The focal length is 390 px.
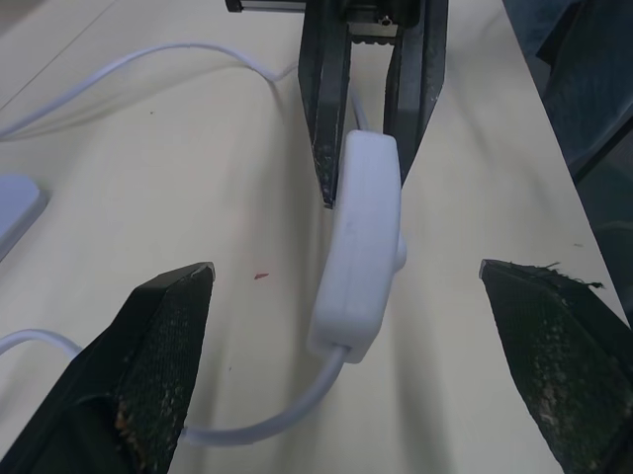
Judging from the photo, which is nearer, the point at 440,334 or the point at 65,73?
the point at 440,334

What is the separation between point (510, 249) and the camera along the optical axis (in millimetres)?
180

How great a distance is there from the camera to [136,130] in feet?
0.773

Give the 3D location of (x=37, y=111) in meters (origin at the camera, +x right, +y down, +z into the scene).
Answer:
(-0.184, -0.085, 0.254)

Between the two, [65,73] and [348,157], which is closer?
[348,157]

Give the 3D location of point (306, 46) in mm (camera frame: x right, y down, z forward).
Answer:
(-3, -60, 121)

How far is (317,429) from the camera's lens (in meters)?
0.135

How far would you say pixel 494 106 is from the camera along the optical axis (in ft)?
0.801

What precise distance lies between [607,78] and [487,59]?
570 millimetres

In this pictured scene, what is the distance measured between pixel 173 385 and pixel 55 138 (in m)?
0.227

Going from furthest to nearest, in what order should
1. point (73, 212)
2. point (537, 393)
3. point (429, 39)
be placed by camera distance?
point (73, 212) > point (429, 39) > point (537, 393)

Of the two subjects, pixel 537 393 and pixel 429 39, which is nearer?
pixel 537 393

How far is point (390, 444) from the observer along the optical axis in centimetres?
13.2

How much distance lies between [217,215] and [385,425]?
0.121m

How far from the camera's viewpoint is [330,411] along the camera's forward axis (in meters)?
0.139

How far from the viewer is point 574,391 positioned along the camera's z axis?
0.067 metres

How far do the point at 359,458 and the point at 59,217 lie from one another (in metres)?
0.183

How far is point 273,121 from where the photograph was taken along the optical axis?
0.237 metres

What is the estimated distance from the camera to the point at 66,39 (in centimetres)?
31.5

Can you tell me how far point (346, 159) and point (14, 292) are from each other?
16.7 centimetres

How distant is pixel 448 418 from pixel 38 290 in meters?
0.178

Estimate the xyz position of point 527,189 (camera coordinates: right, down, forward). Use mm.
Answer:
(110, -26, 203)

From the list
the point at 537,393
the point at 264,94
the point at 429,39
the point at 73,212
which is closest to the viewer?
the point at 537,393
